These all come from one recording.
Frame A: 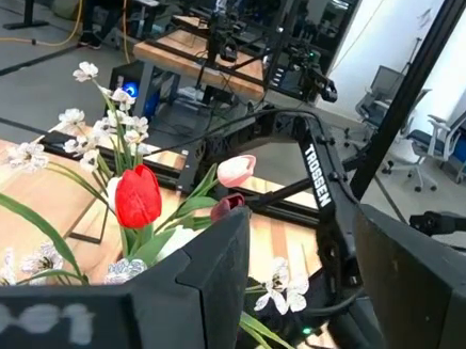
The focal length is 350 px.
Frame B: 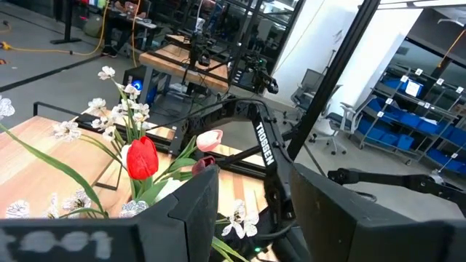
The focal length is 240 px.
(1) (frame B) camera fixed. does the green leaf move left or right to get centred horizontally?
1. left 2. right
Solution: 2. right
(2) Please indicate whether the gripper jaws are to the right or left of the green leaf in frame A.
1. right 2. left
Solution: 1. right
